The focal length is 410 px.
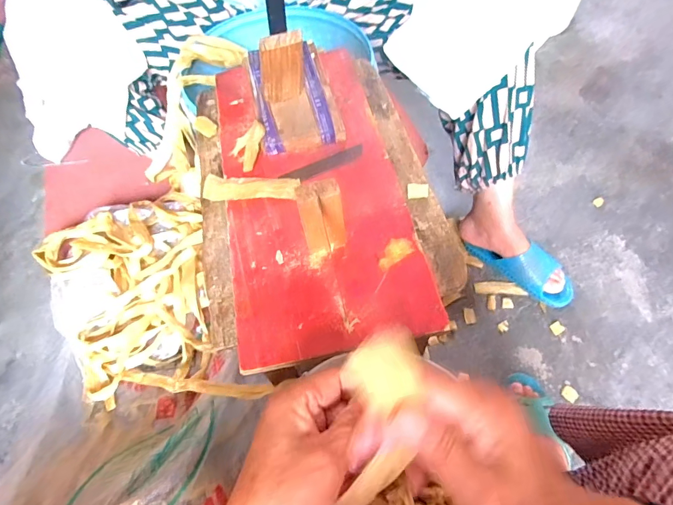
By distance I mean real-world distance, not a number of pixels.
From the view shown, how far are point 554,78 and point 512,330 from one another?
78.0 cm

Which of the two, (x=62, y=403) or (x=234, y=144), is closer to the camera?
(x=234, y=144)

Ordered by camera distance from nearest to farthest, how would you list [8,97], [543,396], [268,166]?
[268,166] < [543,396] < [8,97]

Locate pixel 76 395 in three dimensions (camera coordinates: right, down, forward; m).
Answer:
(-0.481, 0.263, 0.755)

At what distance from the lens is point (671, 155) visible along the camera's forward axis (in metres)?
0.966

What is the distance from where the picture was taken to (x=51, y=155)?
1107 millimetres

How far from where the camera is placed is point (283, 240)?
1.233 ft

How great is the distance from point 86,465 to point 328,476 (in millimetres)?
609

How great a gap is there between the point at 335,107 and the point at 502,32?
379 mm

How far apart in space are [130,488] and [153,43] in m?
0.721

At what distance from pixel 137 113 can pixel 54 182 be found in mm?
491

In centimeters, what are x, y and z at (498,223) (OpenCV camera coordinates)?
(31.0, -5.5, 78.1)

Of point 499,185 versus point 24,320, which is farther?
point 24,320

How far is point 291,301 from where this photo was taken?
34.5 centimetres

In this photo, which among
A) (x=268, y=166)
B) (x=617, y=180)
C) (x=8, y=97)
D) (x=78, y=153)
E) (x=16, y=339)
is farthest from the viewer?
(x=8, y=97)

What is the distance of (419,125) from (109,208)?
2.588 feet

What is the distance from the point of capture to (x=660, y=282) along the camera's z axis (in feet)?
2.659

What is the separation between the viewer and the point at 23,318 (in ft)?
2.875

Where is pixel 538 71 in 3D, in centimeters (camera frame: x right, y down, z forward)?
(57.5, -51.4, 116.5)

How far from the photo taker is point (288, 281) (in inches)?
13.99

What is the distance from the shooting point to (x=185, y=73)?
659mm

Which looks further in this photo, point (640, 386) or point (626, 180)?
point (626, 180)

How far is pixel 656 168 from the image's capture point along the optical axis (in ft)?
3.118
